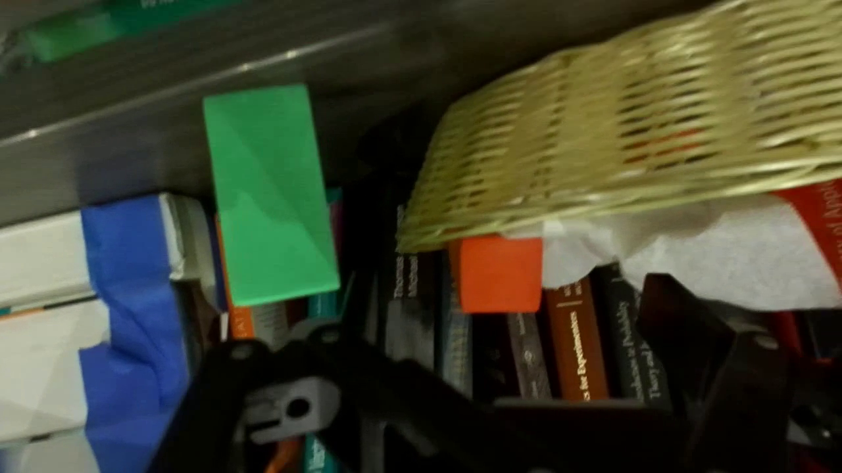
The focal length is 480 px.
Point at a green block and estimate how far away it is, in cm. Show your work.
Position in the image: (269, 197)
Edge pixels: (254, 89), (287, 300)
Size in the image = √((287 - 254)² + (300 - 89)²) = 214 px
Real size ≈ 7.5 cm
Depth = focal length · real size / size in the image = 480 · 7.5 / 214 = 16.8 cm
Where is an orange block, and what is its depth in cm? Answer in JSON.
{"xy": [500, 275], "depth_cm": 21.1}
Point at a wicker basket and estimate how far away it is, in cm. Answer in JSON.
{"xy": [612, 125], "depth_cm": 16.1}
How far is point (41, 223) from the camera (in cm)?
28.5
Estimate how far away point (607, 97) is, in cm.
16.7
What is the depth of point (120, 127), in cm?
18.1
